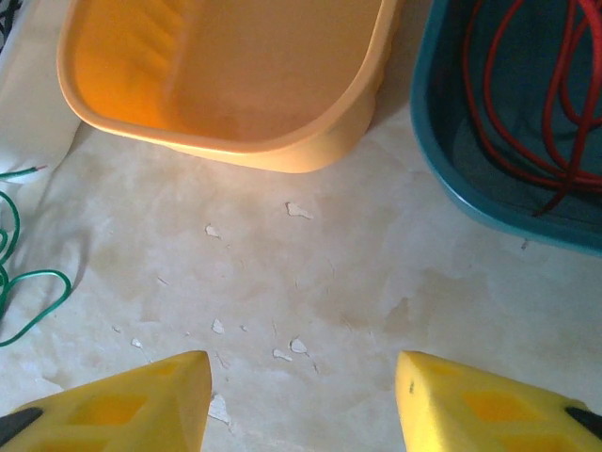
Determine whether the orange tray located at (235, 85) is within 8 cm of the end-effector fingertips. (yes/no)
No
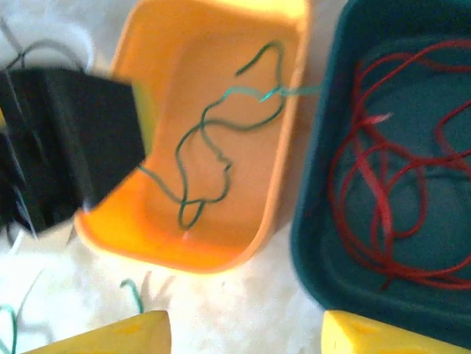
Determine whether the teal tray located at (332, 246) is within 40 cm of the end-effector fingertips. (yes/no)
Yes
